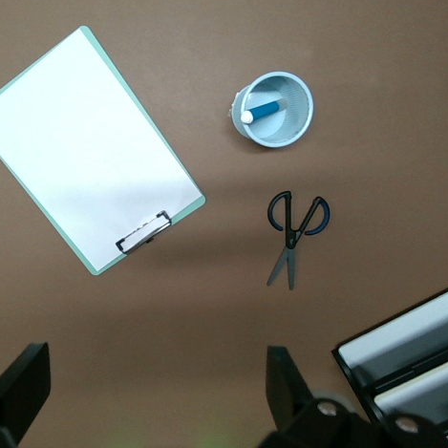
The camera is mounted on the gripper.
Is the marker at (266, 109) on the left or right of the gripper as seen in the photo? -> Right
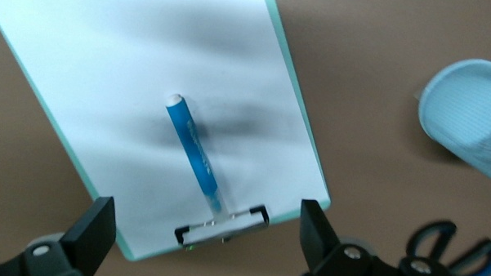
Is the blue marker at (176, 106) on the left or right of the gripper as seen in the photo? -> Left
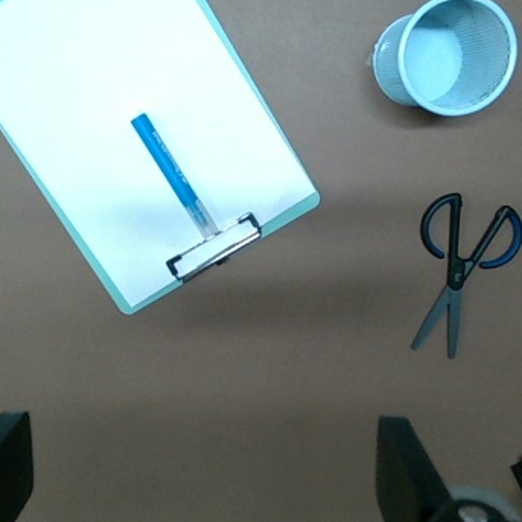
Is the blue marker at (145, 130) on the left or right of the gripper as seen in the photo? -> Left
